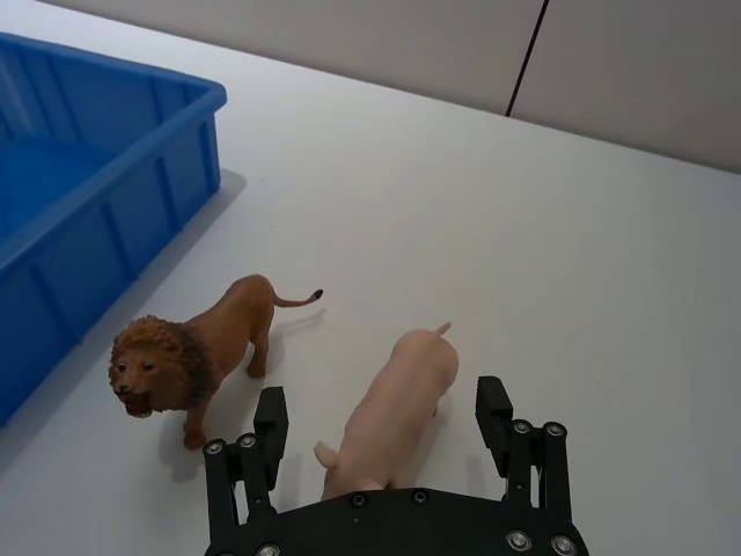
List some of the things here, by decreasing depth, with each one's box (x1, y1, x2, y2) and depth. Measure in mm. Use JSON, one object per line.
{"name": "blue plastic bin", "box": [0, 34, 226, 424], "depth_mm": 336}
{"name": "pink pig figurine", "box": [314, 322, 458, 500], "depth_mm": 168}
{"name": "brown lion figurine", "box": [109, 275, 323, 449], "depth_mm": 150}

